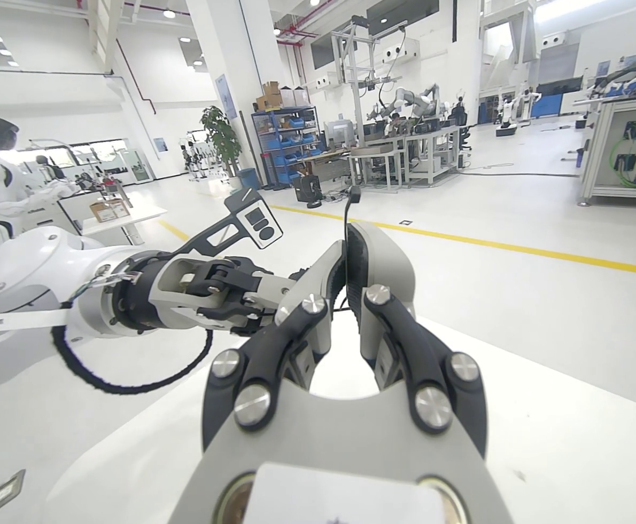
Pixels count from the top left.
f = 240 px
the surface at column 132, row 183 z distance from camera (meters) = 6.554
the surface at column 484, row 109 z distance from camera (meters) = 5.167
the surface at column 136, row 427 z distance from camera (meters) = 0.480
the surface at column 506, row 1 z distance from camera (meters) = 4.001
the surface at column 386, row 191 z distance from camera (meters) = 3.731
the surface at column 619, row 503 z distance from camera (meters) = 0.243
